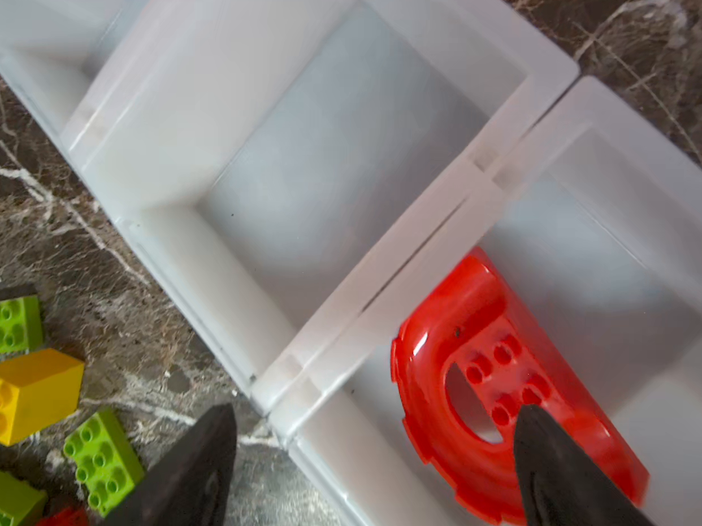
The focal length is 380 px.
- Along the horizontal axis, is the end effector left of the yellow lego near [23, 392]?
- No.
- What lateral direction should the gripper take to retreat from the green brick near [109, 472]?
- Right.
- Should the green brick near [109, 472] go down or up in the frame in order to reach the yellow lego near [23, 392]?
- Up.
